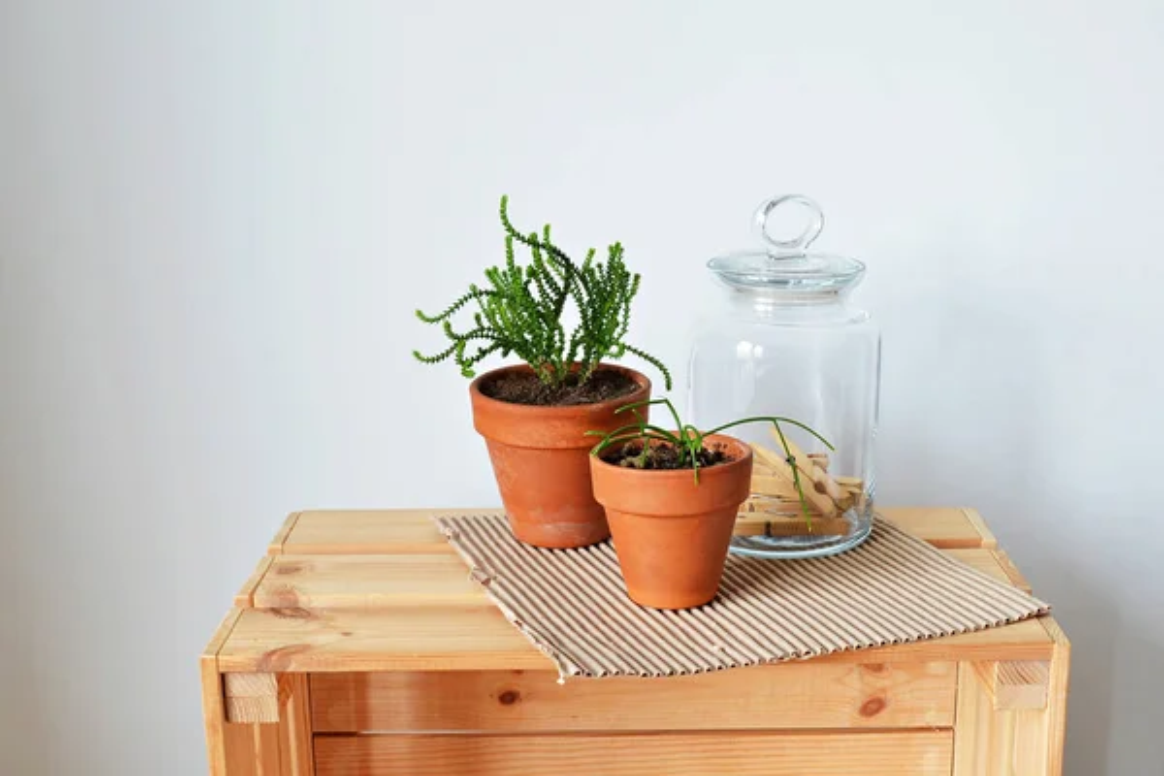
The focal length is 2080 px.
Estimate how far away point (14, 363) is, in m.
1.515
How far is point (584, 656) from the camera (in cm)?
113.3
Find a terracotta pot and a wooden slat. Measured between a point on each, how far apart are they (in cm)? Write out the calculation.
Terracotta pot: at (549, 460), depth: about 124.7 cm
Wooden slat: at (505, 641), depth: about 116.5 cm
Gap in the image plane: about 10.1 cm
Depth gap = 124.7 - 116.5 = 8.2 cm
Total distance = sqrt(gap in the image plane^2 + depth gap^2) = sqrt(10.1^2 + 8.2^2) = 13.0 cm
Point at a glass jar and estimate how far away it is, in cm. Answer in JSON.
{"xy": [792, 381], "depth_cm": 130.8}
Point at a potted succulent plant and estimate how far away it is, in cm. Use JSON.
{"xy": [546, 379], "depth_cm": 127.6}
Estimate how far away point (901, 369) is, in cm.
150.7
